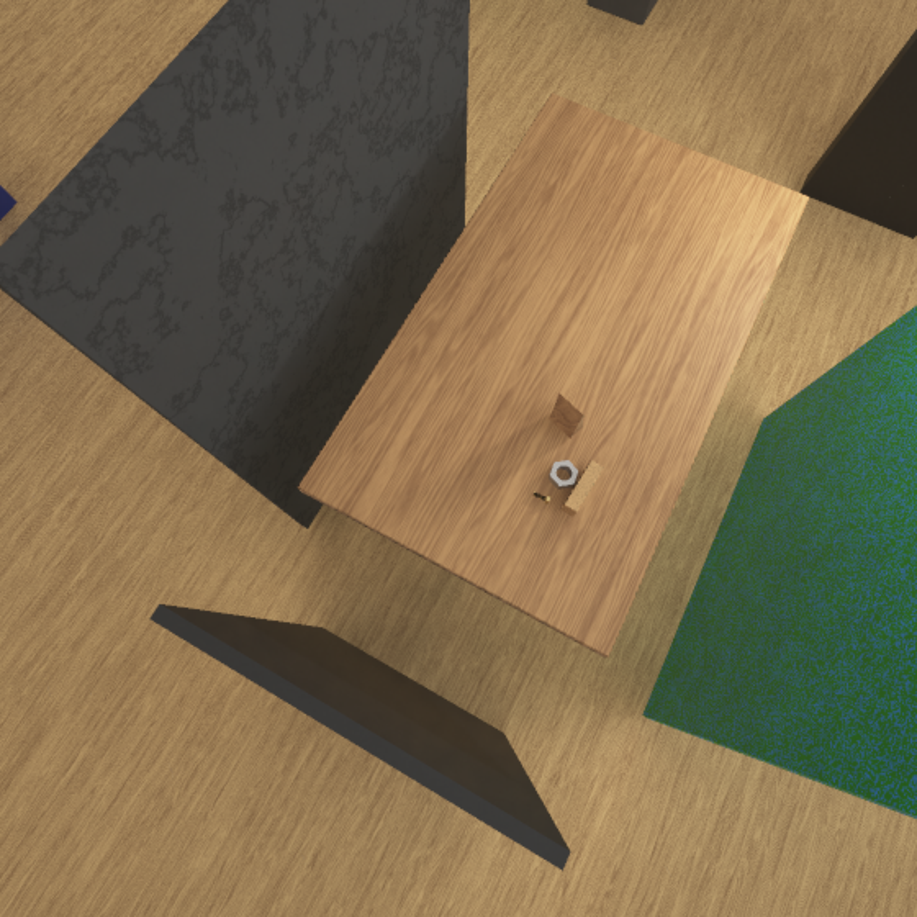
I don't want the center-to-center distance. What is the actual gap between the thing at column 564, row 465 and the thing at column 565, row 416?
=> 43mm.
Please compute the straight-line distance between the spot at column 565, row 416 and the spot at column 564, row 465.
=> 75mm.
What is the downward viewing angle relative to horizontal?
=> 72 deg.
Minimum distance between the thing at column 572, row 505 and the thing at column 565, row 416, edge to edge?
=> 52mm.
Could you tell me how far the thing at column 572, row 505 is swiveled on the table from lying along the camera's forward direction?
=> 32 deg.
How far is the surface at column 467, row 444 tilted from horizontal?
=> 0 deg.
